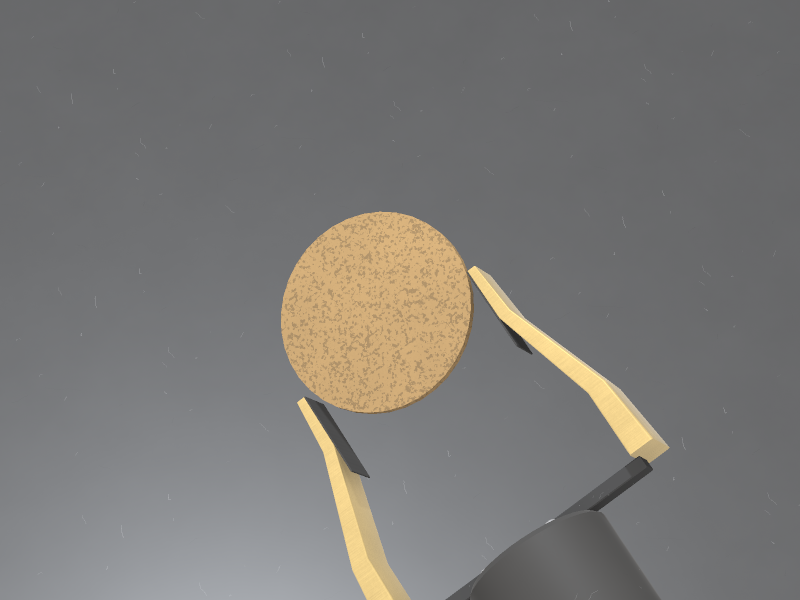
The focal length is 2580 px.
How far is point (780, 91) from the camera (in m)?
2.199
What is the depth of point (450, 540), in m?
1.954
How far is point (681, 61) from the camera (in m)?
2.222
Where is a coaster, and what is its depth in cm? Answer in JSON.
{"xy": [377, 312], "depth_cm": 114.2}
